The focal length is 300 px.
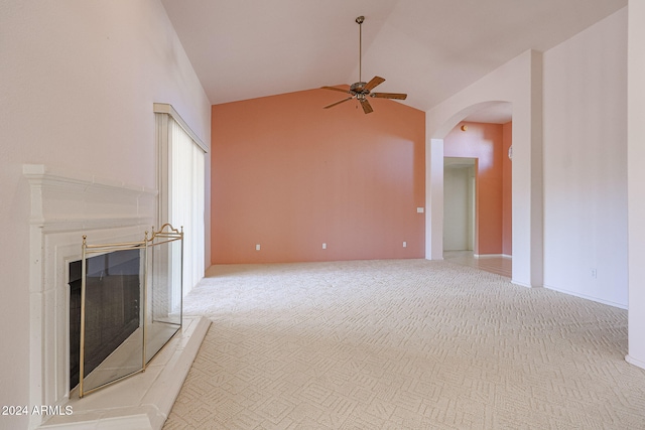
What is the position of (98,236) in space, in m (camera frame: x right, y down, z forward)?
(-1.34, 0.13, 1.80)

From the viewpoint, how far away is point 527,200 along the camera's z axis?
448 cm

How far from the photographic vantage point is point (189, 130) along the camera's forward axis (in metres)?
3.82

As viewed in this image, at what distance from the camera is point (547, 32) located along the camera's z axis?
13.3 feet

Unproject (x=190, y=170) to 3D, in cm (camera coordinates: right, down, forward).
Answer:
(-187, -63, 428)

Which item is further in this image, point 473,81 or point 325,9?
point 473,81

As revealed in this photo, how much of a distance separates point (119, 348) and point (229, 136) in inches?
198

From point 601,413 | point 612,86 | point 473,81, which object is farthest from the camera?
point 473,81

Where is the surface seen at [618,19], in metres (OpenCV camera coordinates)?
(3.48, -2.30, 3.55)

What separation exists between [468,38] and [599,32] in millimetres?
1508

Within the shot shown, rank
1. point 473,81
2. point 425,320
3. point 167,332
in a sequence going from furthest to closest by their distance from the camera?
point 473,81 > point 425,320 > point 167,332

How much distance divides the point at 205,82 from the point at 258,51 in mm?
1200

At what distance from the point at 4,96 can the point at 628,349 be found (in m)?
3.96

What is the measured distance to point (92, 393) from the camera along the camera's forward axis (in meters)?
1.60

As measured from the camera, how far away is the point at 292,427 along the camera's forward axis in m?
1.51

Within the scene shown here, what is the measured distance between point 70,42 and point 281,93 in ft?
17.0

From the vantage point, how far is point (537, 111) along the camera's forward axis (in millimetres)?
4414

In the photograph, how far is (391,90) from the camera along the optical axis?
21.6 feet

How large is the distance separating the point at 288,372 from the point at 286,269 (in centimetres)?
380

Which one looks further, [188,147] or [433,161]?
[433,161]

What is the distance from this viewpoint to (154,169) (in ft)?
9.51

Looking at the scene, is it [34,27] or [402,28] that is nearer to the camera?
[34,27]

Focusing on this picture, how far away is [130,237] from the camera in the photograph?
88.2 inches
